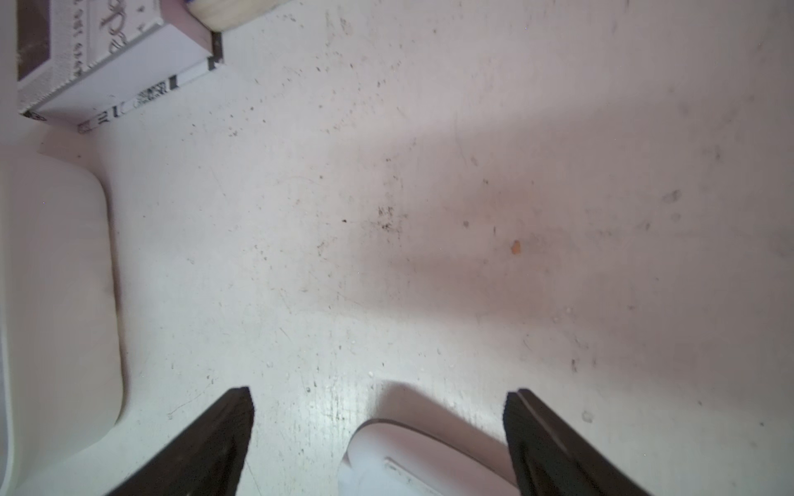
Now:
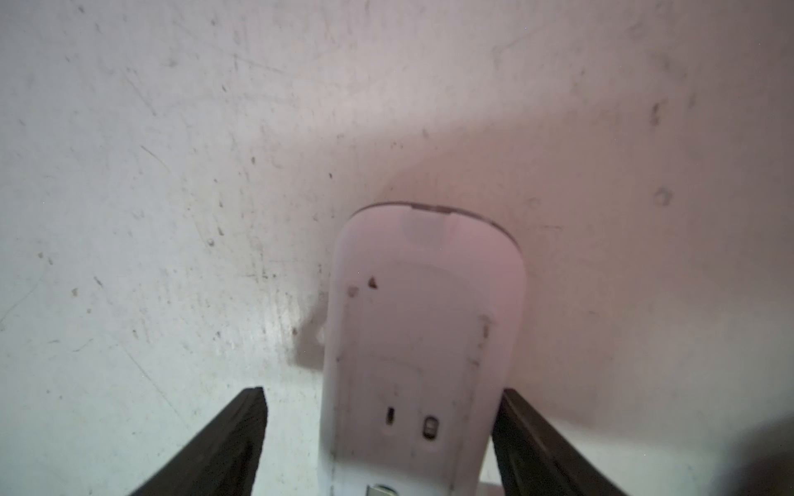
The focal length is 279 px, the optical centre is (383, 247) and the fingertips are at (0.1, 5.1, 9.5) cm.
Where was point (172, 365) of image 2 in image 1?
[268, 466]
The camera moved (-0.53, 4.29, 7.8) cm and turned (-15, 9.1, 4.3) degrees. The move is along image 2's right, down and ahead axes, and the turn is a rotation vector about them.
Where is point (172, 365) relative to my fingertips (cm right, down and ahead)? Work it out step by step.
Match in image 1: (268, 466)
Lens distortion: small
Without the rotation = (268, 466) rotated by (15, -9.1, -4.3) degrees = (249, 385)
Shift in x = 249 - 172 = 77 px
Pixels from centre = 249 - 383 = -134 px
Depth = (focal length * move right - pixels from centre * move ahead) / shift = (279 * (-0.53) - (-134) * 7.8) / 77 = (-147.87 - (-1045.2)) / 77 = 897.33 / 77 = 11.7 cm
Right of the camera: about -8.9 cm
Down from the camera: about 4.6 cm
From the fingertips = (right, down, depth) - fingertips = (-8.9, 4.6, 11.7) - (0.1, 5.1, 9.5) = (-9.0, -0.5, 2.2) cm
If I closed now, would that point be between the fingertips? no
